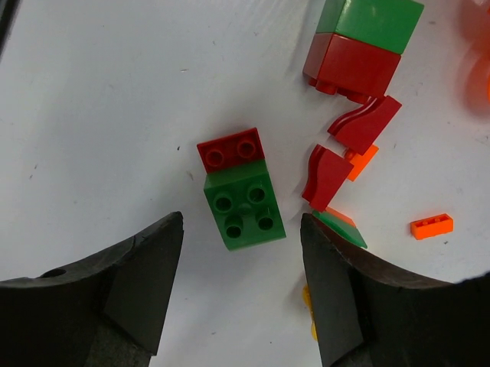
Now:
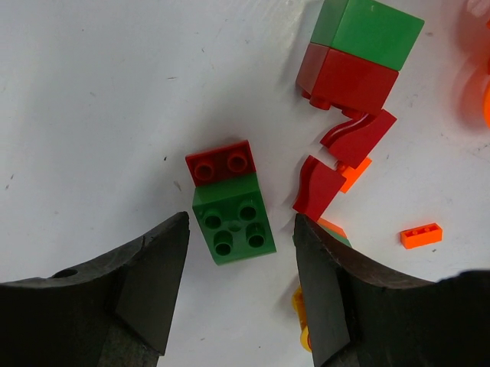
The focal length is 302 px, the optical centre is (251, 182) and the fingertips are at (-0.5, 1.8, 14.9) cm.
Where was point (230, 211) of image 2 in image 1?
[240, 193]
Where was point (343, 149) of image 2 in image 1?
[350, 136]
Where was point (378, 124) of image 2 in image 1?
[383, 110]
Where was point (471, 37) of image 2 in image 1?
[473, 25]
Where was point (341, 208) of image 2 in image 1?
[349, 197]
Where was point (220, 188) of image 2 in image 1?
[230, 173]
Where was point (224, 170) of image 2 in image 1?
[234, 156]
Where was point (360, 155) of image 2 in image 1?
[366, 141]
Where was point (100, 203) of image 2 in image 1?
[116, 193]
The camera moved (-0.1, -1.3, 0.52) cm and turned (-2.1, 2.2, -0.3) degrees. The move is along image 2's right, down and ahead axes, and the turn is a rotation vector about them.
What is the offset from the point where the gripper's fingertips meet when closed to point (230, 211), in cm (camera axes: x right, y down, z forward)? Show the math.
In image 1: (240, 193)
Lens distortion: small
With the camera's turn undone = (240, 193) rotated by (2.1, -2.2, 0.3) degrees = (228, 182)
Disparity in y = 182 − 211 = -29 px
Pixels from centre = 182 − 182 = 0 px
Depth = (focal length × move down − pixels from centre × move ahead) ÷ disparity = (302 × (-1.3) − 0 × 0.52) ÷ (-29) = (-392.6 − 0) ÷ (-29) = -392.6 ÷ (-29) = 13.5 cm
Right of the camera = (x − centre x) × depth ÷ focal length = (230 − 251) × 13.5 ÷ 302 = -0.9 cm
Down from the camera = (y − centre y) × depth ÷ focal length = (211 − 182) × 13.5 ÷ 302 = 1.3 cm
From the fingertips = (right, down, depth) − fingertips = (-0.9, 1.3, 13.5) − (-0.5, 1.8, 14.9) = (-0.4, -0.5, -1.4) cm
Is that point where the fingertips would close? maybe
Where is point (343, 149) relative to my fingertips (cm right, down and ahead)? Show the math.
In image 1: (350, 136)
Lens distortion: small
With the camera's turn undone = (350, 136) rotated by (2.1, -2.2, 0.3) degrees = (338, 126)
Disparity in y = 126 − 149 = -23 px
Pixels from centre = 126 − 182 = -56 px
Depth = (focal length × move down − pixels from centre × move ahead) ÷ disparity = (302 × (-1.3) − (-56) × 0.52) ÷ (-23) = (-392.6 − (-29.12)) ÷ (-23) = -363.48 ÷ (-23) = 15.8 cm
Right of the camera = (x − centre x) × depth ÷ focal length = (343 − 251) × 15.8 ÷ 302 = 4.8 cm
Down from the camera = (y − centre y) × depth ÷ focal length = (149 − 182) × 15.8 ÷ 302 = -1.7 cm
From the fingertips = (right, down, depth) − fingertips = (4.8, -1.7, 15.8) − (-0.5, 1.8, 14.9) = (5.3, -3.5, 0.9) cm
Is that point where the fingertips would close? no
